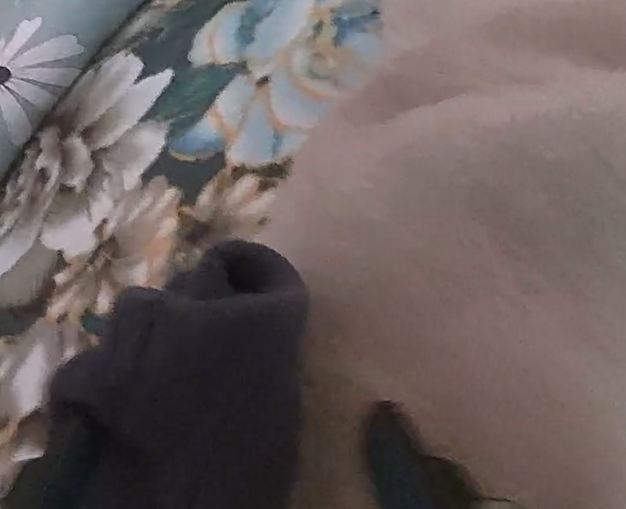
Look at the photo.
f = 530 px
Say how much deeper the floral bedspread at (97, 167) sits than the point at (577, 172). Report lengths in inches. Answer: Close to 8.2 inches.
Say how much deeper the point at (260, 32) sits than the point at (481, 41). Report lengths in inches. Answer: Close to 5.7 inches.
Say how much deeper the point at (23, 368) sits than the beige fleece at (618, 244). Report lengths in inches. Answer: Close to 5.7 inches.
What's the distance from my viewpoint to the point at (211, 227)? Report lengths in inches. Answer: It's 9.4 inches away.
distance from camera to the point at (19, 14)? Report lengths in inches. Answer: 16.6 inches.
